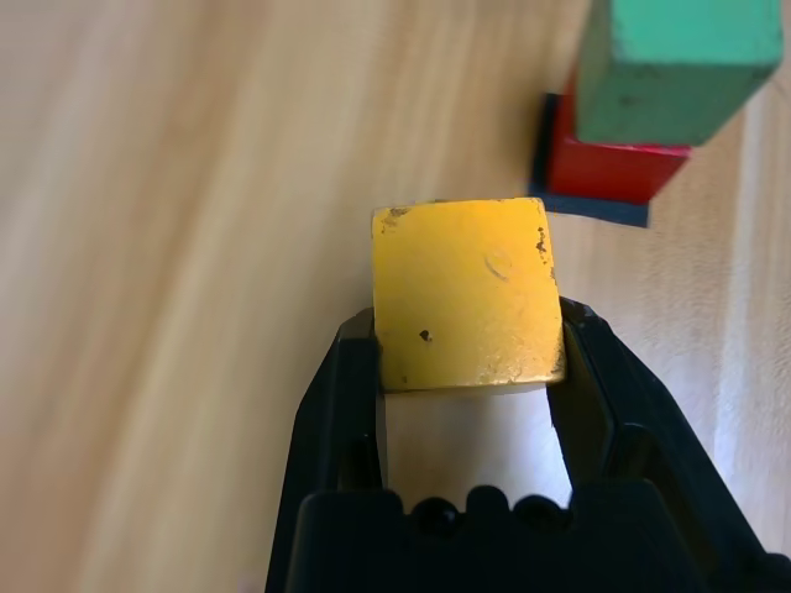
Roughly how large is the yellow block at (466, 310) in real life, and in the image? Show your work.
True size: about 4.4 cm
Opposite edges: (458, 202), (473, 386)
Size in pixels = sqrt((473 - 458)^2 + (386 - 202)^2) = 185 px
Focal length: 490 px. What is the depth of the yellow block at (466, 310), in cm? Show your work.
Distance = focal length * true size / size in pixels = 490 * 4.4 / 185 = 11.7 cm
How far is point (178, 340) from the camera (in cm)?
20.0
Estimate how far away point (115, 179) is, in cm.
21.7
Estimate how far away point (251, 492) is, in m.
0.184
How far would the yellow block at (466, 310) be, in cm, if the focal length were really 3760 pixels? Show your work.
Distance = focal length * true size / size in pixels = 3760 * 4.4 / 185 = 89.4 cm
